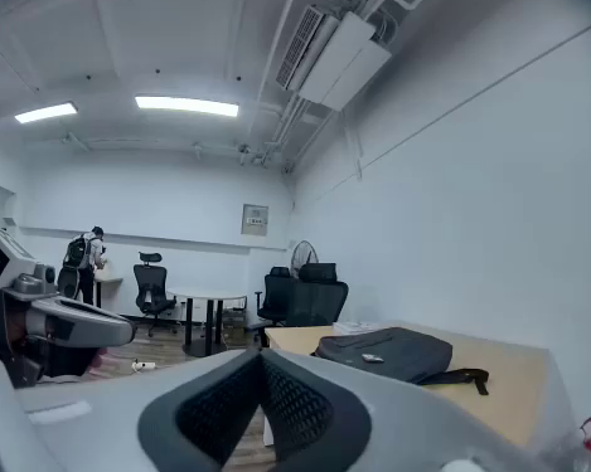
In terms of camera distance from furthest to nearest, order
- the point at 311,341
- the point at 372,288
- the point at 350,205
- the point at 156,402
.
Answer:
the point at 350,205
the point at 372,288
the point at 311,341
the point at 156,402

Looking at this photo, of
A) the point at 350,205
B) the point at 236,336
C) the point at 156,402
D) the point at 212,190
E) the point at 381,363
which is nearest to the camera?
the point at 156,402

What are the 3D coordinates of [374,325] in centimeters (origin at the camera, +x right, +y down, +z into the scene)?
(44.9, 47.8, 96.5)

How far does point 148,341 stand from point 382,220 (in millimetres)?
2794

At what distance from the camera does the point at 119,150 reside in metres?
2.229

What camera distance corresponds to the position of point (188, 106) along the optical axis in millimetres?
1643

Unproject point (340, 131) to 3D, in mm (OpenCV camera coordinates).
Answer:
(544, -1203, 2108)

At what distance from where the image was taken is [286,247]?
318.2 cm

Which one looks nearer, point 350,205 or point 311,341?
point 311,341

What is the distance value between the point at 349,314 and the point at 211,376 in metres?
1.892

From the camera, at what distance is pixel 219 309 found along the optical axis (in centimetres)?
213.8

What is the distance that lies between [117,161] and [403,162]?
377.3cm

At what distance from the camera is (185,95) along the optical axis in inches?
71.69

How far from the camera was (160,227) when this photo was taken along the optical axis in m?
2.410

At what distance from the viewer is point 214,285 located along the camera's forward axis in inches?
104.52

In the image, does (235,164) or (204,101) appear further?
(235,164)

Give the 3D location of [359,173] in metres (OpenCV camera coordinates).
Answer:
(0.620, -0.603, 1.807)

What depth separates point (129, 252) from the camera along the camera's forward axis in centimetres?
218.5

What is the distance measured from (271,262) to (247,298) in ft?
2.317

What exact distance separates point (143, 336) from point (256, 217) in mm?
2401

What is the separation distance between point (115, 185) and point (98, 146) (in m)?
0.841

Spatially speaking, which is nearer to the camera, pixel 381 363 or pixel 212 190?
pixel 381 363

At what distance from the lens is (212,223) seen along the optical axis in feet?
8.982
